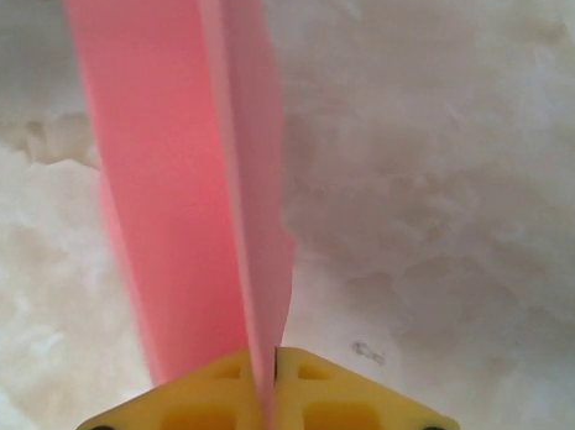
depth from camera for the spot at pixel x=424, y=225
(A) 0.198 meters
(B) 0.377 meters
(A)
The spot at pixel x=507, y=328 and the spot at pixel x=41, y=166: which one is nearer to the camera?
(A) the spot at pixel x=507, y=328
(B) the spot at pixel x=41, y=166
(A)
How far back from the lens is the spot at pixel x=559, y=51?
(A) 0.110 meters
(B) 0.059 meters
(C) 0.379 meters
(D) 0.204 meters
(D)
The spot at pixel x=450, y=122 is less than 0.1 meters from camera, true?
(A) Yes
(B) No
(B)
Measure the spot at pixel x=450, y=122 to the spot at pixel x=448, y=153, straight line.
0.014 meters
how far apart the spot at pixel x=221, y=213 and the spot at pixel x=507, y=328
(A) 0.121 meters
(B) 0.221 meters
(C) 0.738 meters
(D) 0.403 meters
(A)
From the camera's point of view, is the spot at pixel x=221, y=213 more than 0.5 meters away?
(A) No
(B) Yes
(A)
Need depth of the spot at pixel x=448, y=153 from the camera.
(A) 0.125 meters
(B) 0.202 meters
(B)
